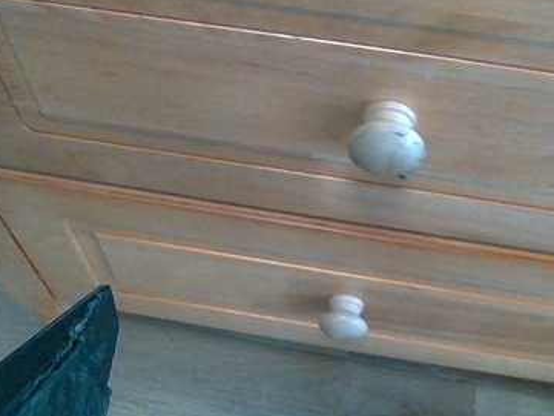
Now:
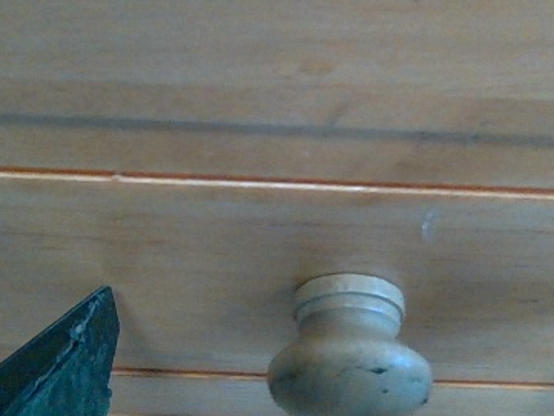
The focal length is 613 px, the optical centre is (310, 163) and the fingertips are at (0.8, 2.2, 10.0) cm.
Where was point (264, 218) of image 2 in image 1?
[357, 64]
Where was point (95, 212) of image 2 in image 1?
[284, 54]
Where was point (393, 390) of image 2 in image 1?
[405, 145]
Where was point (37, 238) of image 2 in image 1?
[249, 66]
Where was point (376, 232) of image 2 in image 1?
[405, 76]
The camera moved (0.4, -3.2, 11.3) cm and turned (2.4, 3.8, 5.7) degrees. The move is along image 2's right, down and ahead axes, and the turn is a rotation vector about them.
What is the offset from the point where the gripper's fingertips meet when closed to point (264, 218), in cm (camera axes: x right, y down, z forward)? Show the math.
Match in image 1: (357, 64)
Lens distortion: small
With the camera's turn undone = (357, 64) rotated by (-2.4, -3.8, -5.7) degrees = (307, 88)
Disparity in y = 88 − 218 = -130 px
Pixels from centre = 88 − 163 = -75 px
Depth = (focal length × move down − pixels from centre × move ahead) / disparity = (613 × (-3.2) − (-75) × 11.3) / (-130) = (-1961.6 − (-847.5)) / (-130) = -1114.1 / (-130) = 8.6 cm
Right of the camera = (x − centre x) × depth / focal length = (264 − 310) × 8.6 / 613 = -0.6 cm
Down from the camera = (y − centre y) × depth / focal length = (218 − 163) × 8.6 / 613 = 0.8 cm
From the fingertips = (right, down, depth) − fingertips = (-0.6, 0.8, 8.6) − (0.8, 2.2, 10.0) = (-1.4, -1.4, -1.4) cm
Between the fingers? no
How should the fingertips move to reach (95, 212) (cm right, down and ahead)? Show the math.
Match in image 1: (284, 54)
Lens distortion: small
With the camera's turn undone = (284, 54) rotated by (-2.4, -3.8, -5.7) degrees = (234, 85)
Disparity in x = 234 − 95 = 139 px
Pixels from centre = 234 − 310 = -76 px
Depth = (focal length × move right − pixels from centre × move ahead) / disparity = (613 × 0.4 − (-76) × 11.3) / 139 = (245.2 − (-858.8)) / 139 = 1104 / 139 = 7.9 cm
Right of the camera = (x − centre x) × depth / focal length = (95 − 310) × 7.9 / 613 = -2.8 cm
Down from the camera = (y − centre y) × depth / focal length = (212 − 163) × 7.9 / 613 = 0.6 cm
From the fingertips = (right, down, depth) − fingertips = (-2.8, 0.6, 7.9) − (0.8, 2.2, 10.0) = (-3.6, -1.6, -2.1) cm
Between the fingers? no
